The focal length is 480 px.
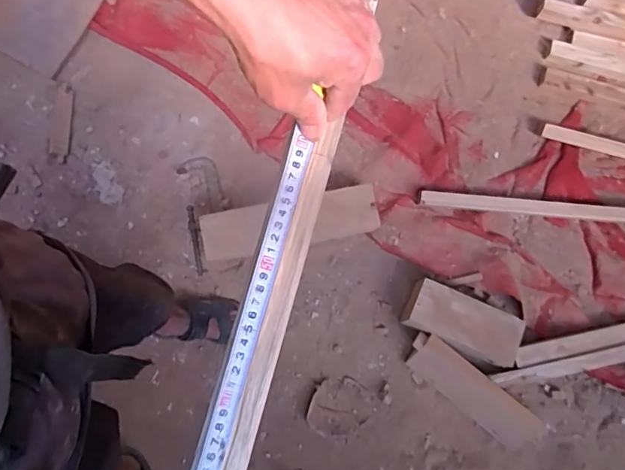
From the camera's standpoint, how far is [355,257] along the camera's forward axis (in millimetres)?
1339

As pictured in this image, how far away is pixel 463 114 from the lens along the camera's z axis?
1384mm

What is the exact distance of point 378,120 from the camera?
1370mm

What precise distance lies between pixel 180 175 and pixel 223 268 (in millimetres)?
292

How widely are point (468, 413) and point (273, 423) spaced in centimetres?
48.8

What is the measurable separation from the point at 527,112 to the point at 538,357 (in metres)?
0.694

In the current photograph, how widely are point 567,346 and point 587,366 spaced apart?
62mm

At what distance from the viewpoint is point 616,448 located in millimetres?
1213

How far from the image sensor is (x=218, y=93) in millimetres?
1359

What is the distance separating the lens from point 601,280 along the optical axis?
1301 mm

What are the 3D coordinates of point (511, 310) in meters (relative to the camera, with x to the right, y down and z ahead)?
(0.513, 0.195, 1.241)

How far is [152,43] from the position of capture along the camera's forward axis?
53.69 inches

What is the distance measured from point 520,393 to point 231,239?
2.696ft

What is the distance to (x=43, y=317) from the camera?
16.33 inches

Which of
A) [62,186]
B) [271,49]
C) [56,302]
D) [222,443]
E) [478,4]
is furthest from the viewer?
[478,4]

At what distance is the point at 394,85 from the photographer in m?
1.381

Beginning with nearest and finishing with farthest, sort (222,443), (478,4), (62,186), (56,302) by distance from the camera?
(222,443) < (56,302) < (62,186) < (478,4)

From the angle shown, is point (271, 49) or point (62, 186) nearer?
point (271, 49)

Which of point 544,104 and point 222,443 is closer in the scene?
point 222,443

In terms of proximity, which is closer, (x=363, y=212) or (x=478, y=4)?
(x=363, y=212)

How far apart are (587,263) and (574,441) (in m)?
0.458

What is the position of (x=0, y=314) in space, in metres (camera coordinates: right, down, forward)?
(-0.203, 0.052, 0.304)

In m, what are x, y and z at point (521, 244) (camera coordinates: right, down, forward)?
(0.576, 0.025, 1.329)
